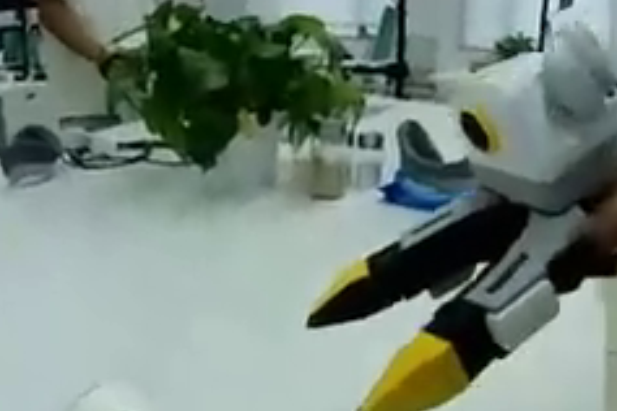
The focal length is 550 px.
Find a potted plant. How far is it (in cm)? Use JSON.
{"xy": [212, 84], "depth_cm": 73.2}
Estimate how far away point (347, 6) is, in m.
5.256
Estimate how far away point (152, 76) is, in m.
0.789
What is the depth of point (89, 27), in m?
1.406
